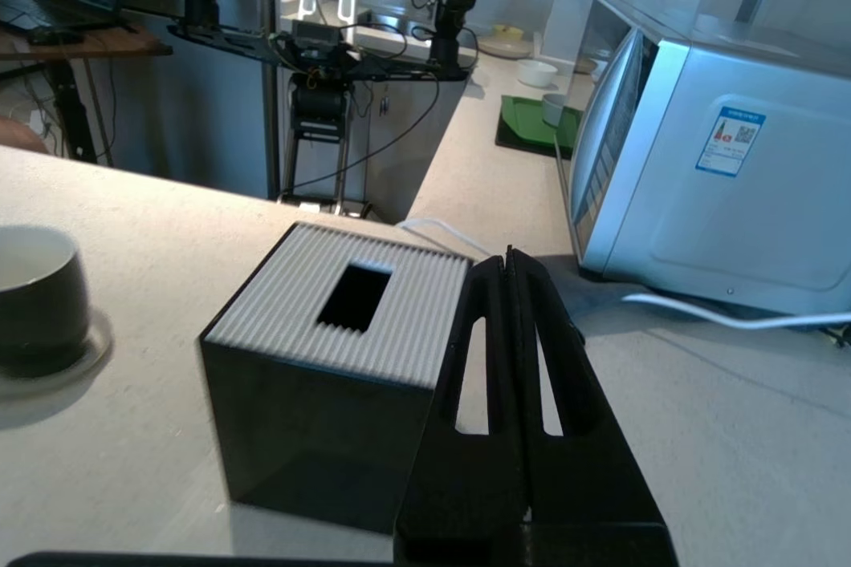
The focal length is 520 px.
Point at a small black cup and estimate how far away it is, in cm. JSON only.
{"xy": [16, 297], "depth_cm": 34.4}
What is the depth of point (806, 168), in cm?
52.5
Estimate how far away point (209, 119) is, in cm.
169.5
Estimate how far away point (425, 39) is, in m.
1.42
